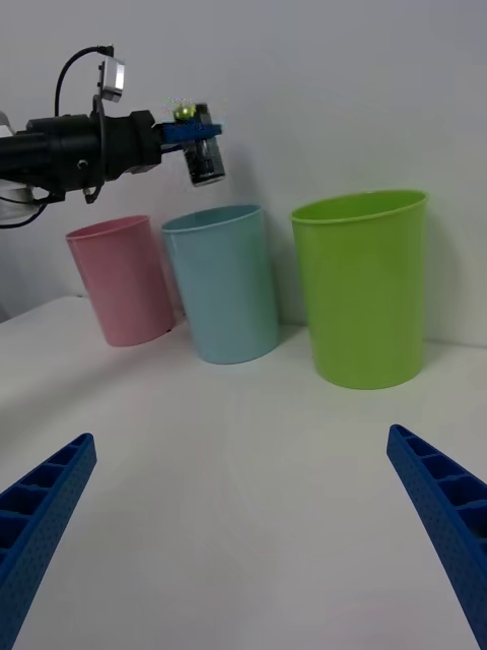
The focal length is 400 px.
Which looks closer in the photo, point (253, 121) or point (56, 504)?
point (56, 504)

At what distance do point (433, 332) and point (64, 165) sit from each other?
487mm

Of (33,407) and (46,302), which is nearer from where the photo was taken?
(33,407)

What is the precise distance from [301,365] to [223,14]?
476 mm

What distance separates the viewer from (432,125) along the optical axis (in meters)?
0.43

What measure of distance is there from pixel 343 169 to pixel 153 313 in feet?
1.31

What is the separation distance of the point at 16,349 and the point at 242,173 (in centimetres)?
56.9

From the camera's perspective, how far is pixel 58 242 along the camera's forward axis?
1020 millimetres

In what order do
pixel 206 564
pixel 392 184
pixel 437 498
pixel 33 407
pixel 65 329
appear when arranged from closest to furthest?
pixel 437 498 < pixel 206 564 < pixel 392 184 < pixel 33 407 < pixel 65 329

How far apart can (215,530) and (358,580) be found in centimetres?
12.3

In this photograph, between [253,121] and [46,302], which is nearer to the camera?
[253,121]

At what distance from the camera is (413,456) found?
0.12 meters

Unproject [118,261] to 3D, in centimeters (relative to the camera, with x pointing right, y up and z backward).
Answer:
(-20.1, 11.0, -66.2)

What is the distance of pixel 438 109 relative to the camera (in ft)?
1.38

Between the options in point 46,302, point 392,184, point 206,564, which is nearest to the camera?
point 206,564

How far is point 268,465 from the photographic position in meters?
0.40

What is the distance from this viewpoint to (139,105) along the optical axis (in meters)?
0.66

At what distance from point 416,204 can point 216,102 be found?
0.36m

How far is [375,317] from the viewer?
0.43 meters

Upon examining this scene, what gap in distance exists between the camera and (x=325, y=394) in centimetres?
48.6

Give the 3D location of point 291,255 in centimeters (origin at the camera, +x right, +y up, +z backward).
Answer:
(8.2, 11.4, -62.7)

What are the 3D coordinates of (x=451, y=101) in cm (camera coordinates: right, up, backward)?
(22.2, 23.7, -41.1)

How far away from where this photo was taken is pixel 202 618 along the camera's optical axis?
0.925 feet
